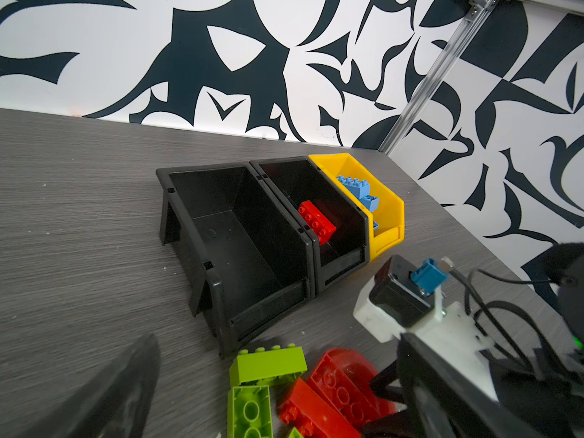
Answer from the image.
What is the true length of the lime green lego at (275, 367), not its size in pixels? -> 6.9cm.
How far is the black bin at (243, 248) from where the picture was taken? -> 32.9cm.
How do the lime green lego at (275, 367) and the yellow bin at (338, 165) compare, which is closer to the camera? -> The lime green lego.
